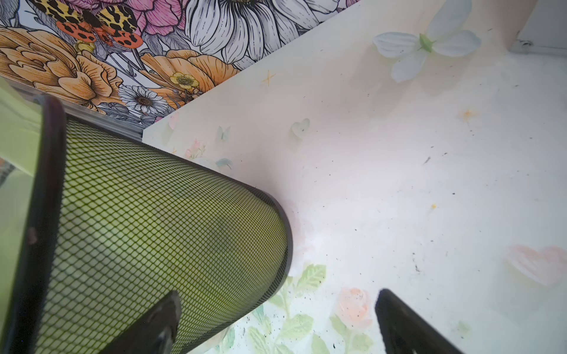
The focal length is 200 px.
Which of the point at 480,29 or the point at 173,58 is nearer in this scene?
the point at 480,29

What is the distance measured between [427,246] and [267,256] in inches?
7.36

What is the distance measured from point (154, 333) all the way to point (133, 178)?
0.11 metres

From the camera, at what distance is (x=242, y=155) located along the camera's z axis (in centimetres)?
40.3

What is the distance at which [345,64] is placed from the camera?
0.31 m

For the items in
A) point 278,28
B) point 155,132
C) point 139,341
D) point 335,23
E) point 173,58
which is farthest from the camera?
point 155,132

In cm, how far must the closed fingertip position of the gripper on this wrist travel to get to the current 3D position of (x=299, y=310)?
23.4

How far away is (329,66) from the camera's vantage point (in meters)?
0.33

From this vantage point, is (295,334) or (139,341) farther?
(295,334)

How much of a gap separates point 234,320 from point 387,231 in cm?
21.3

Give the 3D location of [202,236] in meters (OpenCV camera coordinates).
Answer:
(-0.067, 0.043, 0.177)

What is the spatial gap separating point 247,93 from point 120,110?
1.437ft

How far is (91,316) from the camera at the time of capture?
11.4 cm

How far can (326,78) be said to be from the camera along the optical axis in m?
0.33

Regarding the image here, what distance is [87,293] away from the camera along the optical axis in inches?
4.45

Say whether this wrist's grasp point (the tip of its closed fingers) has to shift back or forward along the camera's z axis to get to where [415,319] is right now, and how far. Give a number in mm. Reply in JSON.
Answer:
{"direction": "back", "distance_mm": 22}

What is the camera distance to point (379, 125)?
0.27m

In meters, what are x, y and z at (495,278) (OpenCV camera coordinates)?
(0.213, 0.085, 0.194)

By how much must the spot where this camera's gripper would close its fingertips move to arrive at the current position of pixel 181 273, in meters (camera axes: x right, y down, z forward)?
(-0.077, 0.014, 0.061)

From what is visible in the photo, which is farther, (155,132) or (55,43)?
(155,132)

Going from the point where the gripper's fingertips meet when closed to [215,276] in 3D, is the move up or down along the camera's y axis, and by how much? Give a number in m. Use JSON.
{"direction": "down", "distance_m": 0.028}

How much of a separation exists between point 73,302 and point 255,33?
0.43 metres

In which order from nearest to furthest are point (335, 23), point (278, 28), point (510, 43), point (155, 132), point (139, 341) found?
point (139, 341), point (510, 43), point (335, 23), point (278, 28), point (155, 132)

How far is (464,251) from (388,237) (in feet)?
0.23

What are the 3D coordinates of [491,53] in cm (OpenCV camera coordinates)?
(23.7, -13.7, 22.1)

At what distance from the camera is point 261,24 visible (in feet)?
1.17

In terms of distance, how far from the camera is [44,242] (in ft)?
0.30
